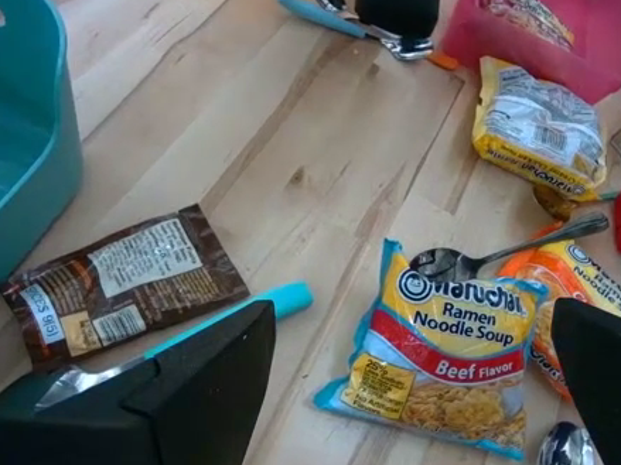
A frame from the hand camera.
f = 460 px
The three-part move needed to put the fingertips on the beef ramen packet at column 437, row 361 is 0.028 meters right, 0.110 meters down and 0.139 meters forward.
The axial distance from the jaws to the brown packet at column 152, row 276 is 0.166 meters.
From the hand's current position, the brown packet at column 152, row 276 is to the left.
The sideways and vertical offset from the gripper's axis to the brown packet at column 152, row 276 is 0.151 meters left and 0.066 meters down.
